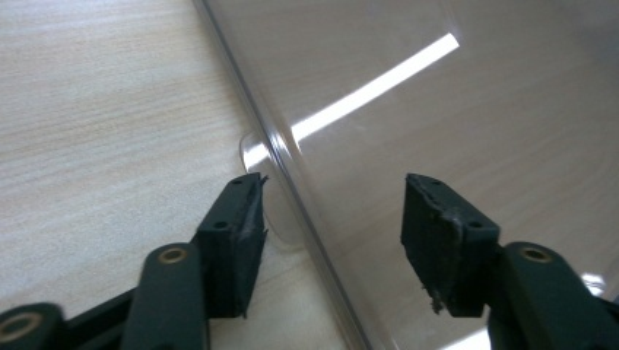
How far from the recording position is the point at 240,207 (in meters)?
0.08

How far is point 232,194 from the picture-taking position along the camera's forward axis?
8.6 cm

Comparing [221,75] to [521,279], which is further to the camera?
[221,75]

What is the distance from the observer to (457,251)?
0.221 feet

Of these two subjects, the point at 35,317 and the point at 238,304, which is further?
the point at 238,304

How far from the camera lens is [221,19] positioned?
156 mm

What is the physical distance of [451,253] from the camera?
0.228 ft

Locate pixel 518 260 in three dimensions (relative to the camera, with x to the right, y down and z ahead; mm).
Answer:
(40, 16, 61)

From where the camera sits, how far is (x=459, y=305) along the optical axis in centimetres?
7.1

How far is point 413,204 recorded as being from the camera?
8.9 cm

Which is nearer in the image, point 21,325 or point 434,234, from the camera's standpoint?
point 21,325

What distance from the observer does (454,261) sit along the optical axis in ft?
0.22

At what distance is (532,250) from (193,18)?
0.16 metres

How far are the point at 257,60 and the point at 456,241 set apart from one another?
0.12 metres

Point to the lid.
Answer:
(438,146)

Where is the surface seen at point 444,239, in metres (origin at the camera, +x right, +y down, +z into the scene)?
(0.031, 0.015, 0.072)

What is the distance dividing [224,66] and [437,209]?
0.389ft

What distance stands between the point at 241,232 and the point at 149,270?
2.1cm
